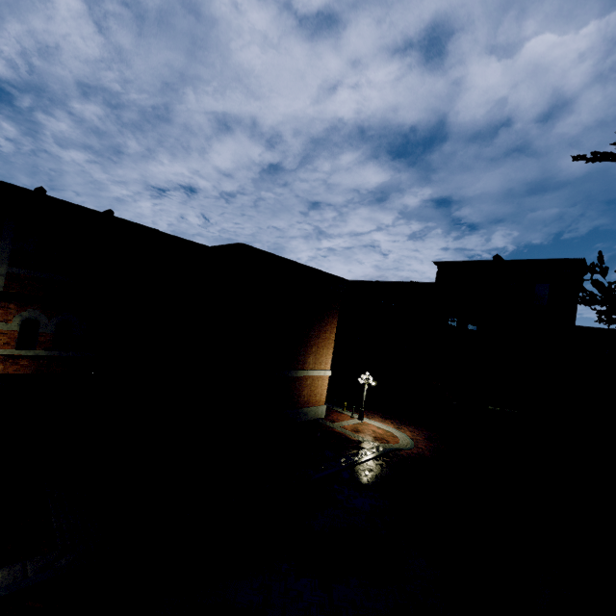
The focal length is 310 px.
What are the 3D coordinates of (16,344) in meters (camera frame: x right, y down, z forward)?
(-10.30, 1.28, 10.90)

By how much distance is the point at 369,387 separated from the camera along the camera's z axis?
3400 centimetres

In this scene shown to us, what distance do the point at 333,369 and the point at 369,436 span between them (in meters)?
21.9

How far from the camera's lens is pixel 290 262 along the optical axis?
1914 centimetres

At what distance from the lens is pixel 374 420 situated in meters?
24.7

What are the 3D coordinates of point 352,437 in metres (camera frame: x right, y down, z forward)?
(2.85, 8.25, 19.62)

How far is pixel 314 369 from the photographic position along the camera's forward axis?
21891mm

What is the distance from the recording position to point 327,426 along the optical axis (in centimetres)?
2089

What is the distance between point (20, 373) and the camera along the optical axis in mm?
10867

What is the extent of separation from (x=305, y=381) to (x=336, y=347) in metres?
19.8

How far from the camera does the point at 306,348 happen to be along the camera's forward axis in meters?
21.2

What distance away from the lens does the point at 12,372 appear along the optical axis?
10.8 meters

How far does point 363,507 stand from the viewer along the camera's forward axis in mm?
12227

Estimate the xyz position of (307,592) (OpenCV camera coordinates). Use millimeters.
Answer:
(-13, 7387, 8000)
